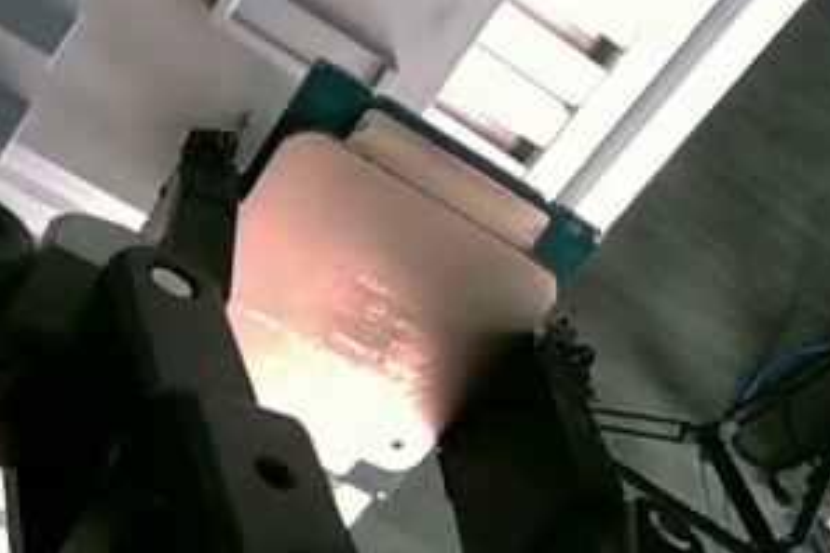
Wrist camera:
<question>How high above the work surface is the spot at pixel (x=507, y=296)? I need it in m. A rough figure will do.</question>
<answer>0.22 m</answer>
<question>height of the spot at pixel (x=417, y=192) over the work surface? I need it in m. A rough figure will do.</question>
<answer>0.22 m</answer>
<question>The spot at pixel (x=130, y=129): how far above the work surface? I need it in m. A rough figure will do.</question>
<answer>0.00 m</answer>
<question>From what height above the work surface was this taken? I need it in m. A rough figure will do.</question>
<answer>0.34 m</answer>
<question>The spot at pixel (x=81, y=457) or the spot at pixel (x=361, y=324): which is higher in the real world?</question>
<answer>the spot at pixel (x=81, y=457)</answer>
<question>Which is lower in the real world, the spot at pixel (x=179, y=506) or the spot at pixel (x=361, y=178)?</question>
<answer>the spot at pixel (x=361, y=178)</answer>
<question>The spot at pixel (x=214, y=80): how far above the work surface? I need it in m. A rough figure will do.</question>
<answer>0.00 m</answer>
